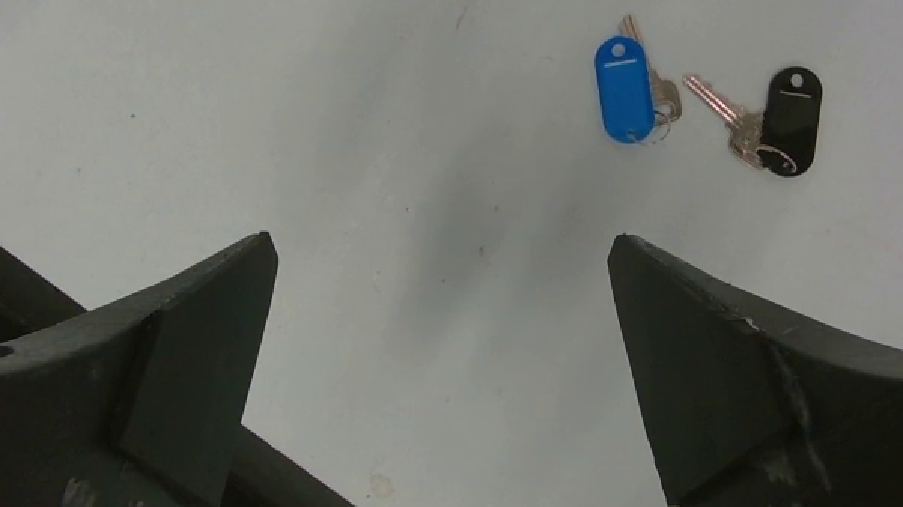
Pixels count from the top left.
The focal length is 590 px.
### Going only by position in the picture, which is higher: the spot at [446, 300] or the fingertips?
The fingertips are higher in the picture.

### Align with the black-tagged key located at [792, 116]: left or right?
That's right.

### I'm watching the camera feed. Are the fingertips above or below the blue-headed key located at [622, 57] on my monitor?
In the picture, the fingertips are below the blue-headed key located at [622, 57].

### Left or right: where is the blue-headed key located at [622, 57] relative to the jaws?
Confirmed: right.

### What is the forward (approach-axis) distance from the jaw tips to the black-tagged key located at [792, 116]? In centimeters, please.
Approx. 10.0 cm.

